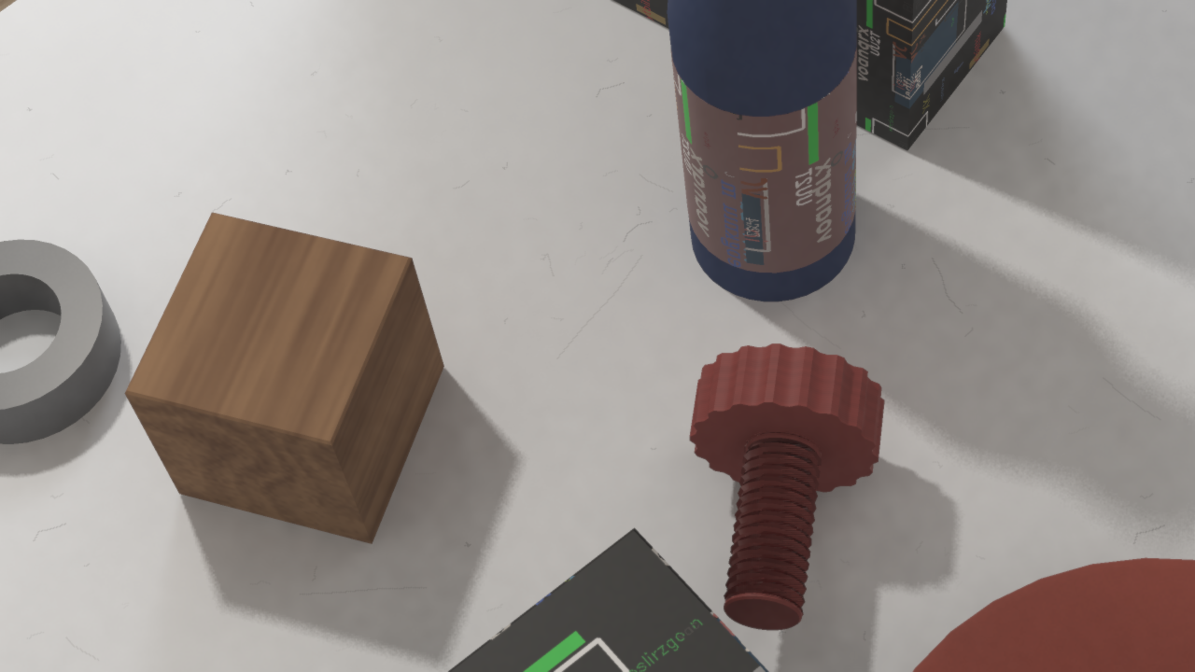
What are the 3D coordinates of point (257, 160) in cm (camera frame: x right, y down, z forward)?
(-10.0, -5.2, 67.3)

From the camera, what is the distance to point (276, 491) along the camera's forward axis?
593 millimetres

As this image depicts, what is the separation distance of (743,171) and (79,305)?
188 millimetres

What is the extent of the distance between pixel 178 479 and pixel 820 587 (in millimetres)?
171

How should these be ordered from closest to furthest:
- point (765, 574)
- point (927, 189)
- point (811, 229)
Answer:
point (765, 574) < point (811, 229) < point (927, 189)

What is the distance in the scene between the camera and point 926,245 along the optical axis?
0.64 m

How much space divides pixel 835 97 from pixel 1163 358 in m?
0.12

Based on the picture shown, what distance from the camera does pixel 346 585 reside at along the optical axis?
59.9 centimetres

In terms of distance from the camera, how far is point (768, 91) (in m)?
0.55

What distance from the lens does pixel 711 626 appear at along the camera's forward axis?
505 millimetres

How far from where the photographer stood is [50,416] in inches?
24.56

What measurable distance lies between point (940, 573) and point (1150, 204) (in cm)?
12.8

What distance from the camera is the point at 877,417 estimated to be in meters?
0.57

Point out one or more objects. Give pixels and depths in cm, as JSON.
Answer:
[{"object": "block", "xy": [288, 376], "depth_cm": 56.7}]

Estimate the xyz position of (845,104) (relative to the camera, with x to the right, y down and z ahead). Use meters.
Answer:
(0.062, -0.058, 0.572)

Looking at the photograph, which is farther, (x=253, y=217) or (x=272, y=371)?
(x=253, y=217)

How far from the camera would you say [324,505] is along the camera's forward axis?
1.939 feet

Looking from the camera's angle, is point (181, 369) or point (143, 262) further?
point (143, 262)
